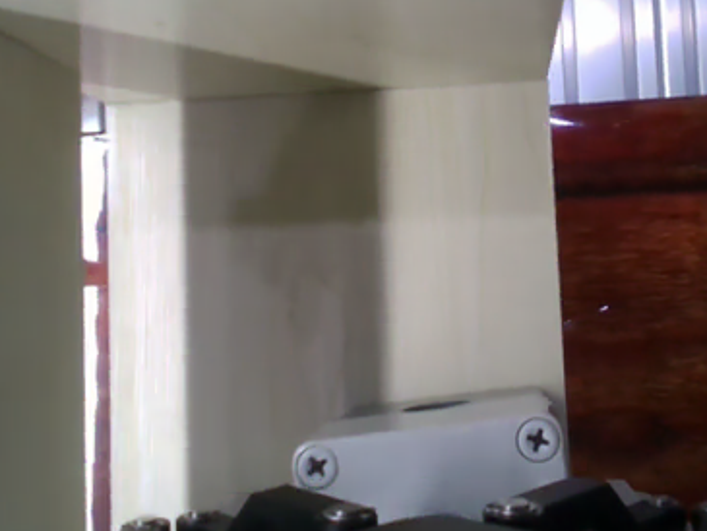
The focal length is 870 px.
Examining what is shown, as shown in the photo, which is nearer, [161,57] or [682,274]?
[161,57]

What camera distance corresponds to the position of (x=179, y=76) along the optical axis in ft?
0.972

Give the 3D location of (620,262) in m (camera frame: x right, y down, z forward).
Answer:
(0.171, -0.002, 0.548)

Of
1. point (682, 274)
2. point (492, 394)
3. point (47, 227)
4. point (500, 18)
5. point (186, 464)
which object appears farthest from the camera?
point (682, 274)

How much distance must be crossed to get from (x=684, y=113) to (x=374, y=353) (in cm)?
33.7

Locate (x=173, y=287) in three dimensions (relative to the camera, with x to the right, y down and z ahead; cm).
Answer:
(-6.5, 0.8, 32.6)

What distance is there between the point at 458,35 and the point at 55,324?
0.149 meters

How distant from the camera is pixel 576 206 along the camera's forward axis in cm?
55.5

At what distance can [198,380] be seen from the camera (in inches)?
12.73

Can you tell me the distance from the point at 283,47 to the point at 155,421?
14.3 centimetres

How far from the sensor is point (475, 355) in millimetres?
307

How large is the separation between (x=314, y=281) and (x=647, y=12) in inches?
14.11

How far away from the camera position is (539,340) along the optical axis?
11.97 inches

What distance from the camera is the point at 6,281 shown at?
249 millimetres

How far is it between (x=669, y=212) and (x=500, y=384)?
29.3 cm

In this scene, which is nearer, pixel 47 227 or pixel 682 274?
pixel 47 227

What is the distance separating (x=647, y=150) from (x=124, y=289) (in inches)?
14.17

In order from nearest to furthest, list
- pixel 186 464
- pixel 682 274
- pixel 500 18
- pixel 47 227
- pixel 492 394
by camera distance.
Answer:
1. pixel 500 18
2. pixel 47 227
3. pixel 492 394
4. pixel 186 464
5. pixel 682 274

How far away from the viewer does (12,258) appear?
0.252 meters

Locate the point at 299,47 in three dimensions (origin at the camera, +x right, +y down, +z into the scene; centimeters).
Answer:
(-1.6, -6.6, 26.7)

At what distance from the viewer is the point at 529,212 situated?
1.007 ft

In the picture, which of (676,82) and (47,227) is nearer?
(47,227)

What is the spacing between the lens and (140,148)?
1.082ft
